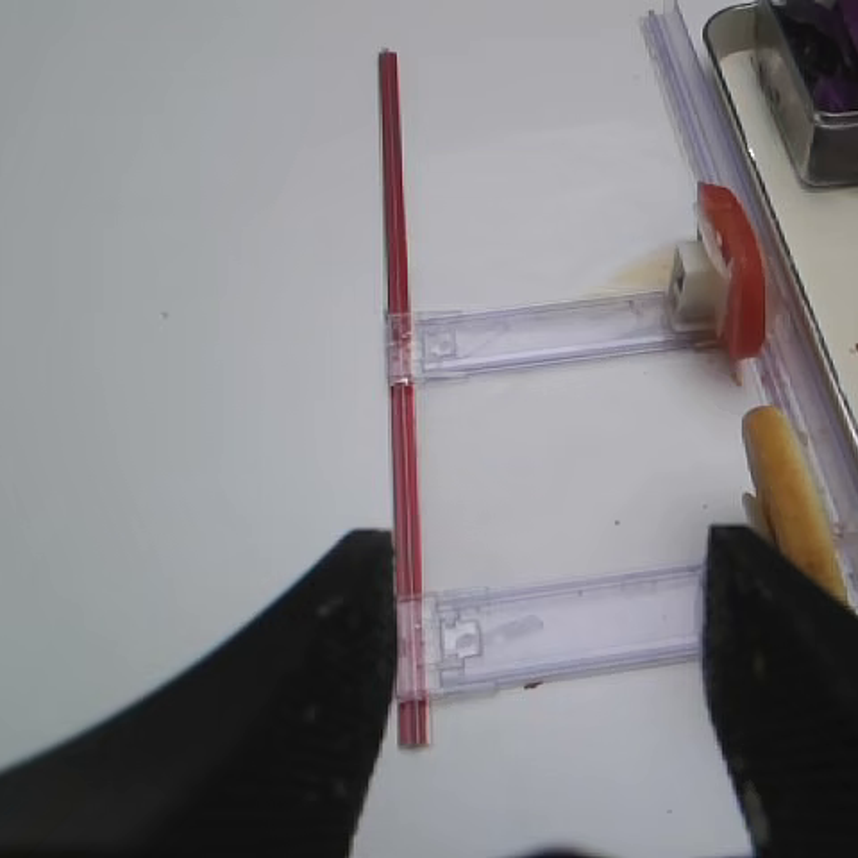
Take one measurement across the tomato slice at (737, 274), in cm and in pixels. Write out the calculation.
Actual size ≈ 7.5 cm
Opposite edges: (724, 188), (750, 356)
Size in the image = √((750 - 724)² + (356 - 188)²) = 170 px
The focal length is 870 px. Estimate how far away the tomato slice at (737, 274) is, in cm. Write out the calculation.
Distance = focal length · actual size / size in the image = 870 · 7.5 / 170 = 38.4 cm
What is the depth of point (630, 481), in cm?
36.8
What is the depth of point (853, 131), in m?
0.432
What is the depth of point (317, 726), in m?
0.085
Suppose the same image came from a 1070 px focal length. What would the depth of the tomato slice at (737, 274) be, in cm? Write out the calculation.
Distance = focal length · actual size / size in the image = 1070 · 7.5 / 170 = 47.2 cm
